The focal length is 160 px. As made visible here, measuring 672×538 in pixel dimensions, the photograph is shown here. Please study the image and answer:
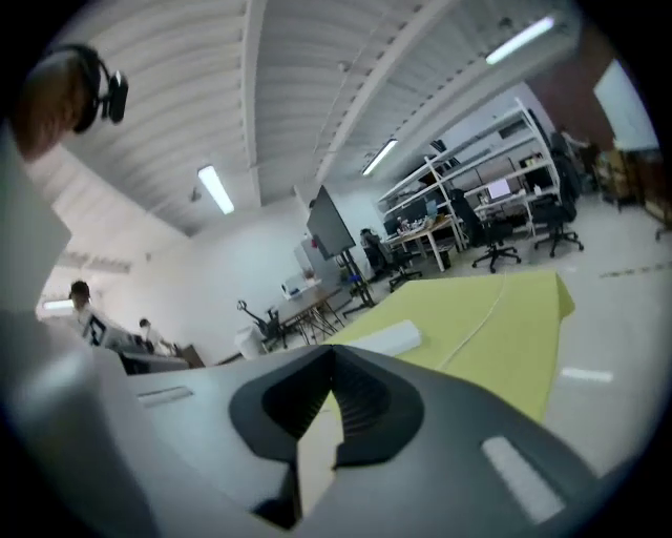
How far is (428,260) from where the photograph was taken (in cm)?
314.2

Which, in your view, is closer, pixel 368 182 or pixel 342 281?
pixel 342 281

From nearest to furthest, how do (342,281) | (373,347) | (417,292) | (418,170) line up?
(373,347), (417,292), (342,281), (418,170)

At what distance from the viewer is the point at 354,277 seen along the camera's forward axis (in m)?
2.056

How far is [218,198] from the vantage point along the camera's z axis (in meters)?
1.909

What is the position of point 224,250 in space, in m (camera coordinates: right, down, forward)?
(-2.267, -0.334, 2.866)

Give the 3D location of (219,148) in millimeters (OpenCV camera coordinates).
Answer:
(-1476, -1523, 1489)

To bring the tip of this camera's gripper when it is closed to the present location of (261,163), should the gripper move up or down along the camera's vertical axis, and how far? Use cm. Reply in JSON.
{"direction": "up", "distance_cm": 158.7}

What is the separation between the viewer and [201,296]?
2.604m

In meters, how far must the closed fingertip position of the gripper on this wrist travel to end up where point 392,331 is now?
0.352

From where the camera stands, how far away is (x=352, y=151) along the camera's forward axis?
3015mm

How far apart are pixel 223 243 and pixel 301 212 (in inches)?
72.66

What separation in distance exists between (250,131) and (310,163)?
1674mm

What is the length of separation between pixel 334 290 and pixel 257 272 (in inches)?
90.24

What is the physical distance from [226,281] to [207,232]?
1118mm

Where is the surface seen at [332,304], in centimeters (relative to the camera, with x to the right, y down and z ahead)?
(-4.6, 72.8, 304.0)

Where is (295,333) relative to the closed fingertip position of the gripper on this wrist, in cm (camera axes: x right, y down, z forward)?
(-75.4, 124.7, 280.1)

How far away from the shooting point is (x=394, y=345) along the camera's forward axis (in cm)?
34.5

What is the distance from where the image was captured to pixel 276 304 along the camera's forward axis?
3123mm

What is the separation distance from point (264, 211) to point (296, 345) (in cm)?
280.0

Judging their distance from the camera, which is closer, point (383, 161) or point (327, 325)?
point (327, 325)

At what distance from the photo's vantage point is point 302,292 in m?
2.172

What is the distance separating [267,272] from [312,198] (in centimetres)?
192.8

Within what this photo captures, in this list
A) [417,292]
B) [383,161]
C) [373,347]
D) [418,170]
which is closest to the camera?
[373,347]

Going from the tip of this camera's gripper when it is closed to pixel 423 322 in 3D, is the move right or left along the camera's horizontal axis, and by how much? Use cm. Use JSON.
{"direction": "right", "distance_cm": 26.9}

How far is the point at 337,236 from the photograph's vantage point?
178.0 centimetres

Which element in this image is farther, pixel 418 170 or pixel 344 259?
pixel 418 170
